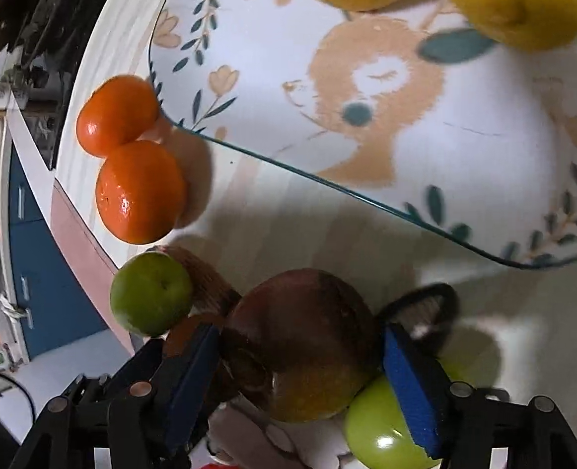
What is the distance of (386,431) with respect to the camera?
95 mm

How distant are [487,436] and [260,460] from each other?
0.218 metres

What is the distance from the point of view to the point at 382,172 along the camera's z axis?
0.373 ft

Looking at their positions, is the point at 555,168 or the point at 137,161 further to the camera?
the point at 137,161

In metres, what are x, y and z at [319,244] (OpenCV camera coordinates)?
(0.015, 0.005, 0.152)

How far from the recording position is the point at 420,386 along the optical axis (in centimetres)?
7.2

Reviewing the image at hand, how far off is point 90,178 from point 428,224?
306 mm

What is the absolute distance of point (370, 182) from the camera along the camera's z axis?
0.366 ft

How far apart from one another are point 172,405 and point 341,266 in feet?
0.336

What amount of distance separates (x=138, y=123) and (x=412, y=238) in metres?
0.171

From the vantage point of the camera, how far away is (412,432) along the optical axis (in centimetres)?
7.1

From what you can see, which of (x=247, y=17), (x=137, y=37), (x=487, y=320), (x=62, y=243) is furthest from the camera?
(x=62, y=243)

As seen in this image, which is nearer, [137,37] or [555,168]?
[555,168]

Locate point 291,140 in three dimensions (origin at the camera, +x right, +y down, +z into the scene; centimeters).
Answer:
(0.1, -4.1, 13.0)

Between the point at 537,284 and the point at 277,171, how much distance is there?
0.139m

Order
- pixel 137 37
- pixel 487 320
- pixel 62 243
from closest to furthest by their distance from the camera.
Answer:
pixel 487 320
pixel 137 37
pixel 62 243

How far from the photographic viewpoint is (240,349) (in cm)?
10.6

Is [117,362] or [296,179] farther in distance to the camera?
[117,362]

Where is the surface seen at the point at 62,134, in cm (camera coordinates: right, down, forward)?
(-29.1, -13.2, 30.1)

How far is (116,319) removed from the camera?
16.4cm

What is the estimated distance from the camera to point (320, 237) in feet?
0.497

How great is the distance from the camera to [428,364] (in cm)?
8.2

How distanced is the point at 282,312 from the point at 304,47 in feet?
0.408
